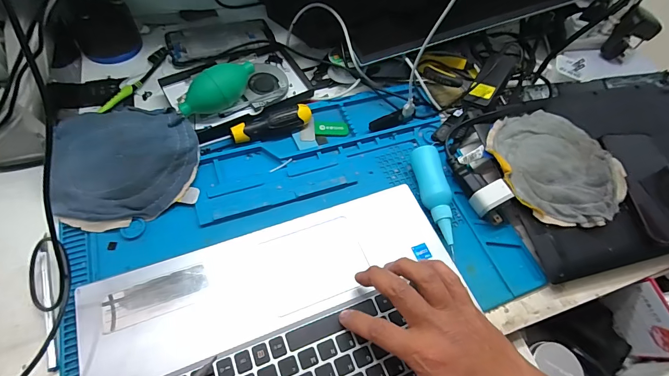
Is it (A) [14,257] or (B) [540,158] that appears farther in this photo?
(B) [540,158]

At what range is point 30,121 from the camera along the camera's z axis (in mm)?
361

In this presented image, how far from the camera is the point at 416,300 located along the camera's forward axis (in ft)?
0.960

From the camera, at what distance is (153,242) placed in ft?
1.188

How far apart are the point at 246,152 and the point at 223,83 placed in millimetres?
86

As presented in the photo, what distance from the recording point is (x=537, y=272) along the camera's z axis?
39.5cm

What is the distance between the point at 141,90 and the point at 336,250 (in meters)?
0.340

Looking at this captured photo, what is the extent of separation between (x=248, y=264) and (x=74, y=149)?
227 mm

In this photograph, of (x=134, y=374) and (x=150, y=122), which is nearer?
(x=134, y=374)

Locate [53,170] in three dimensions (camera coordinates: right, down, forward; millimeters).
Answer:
(-296, -18, 363)

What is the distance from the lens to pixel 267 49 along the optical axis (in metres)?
0.516

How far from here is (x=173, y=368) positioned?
304 millimetres

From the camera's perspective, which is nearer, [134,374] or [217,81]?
[134,374]

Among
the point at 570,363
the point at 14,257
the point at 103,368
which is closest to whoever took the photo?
the point at 103,368

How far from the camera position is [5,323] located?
31.2cm

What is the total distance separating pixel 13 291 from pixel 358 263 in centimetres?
32.8

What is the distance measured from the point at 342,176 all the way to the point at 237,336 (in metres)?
0.208

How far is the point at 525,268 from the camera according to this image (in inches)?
15.64

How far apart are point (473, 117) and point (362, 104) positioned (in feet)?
0.492

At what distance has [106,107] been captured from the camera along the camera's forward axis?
1.418ft

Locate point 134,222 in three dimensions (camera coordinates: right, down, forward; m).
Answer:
(-0.212, 0.037, 0.367)

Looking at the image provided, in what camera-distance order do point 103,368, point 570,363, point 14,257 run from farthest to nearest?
point 570,363
point 14,257
point 103,368

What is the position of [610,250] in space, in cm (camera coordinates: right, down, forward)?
(30.9, 7.0, 39.6)
